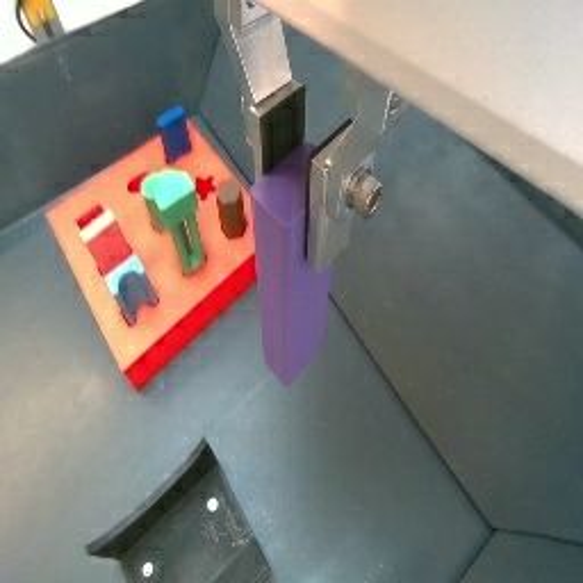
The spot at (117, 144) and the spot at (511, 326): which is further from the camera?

The spot at (117, 144)

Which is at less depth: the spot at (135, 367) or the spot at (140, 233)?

The spot at (135, 367)

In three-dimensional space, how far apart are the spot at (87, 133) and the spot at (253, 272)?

About 32.1 centimetres

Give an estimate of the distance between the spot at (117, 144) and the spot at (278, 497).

About 48.5 centimetres

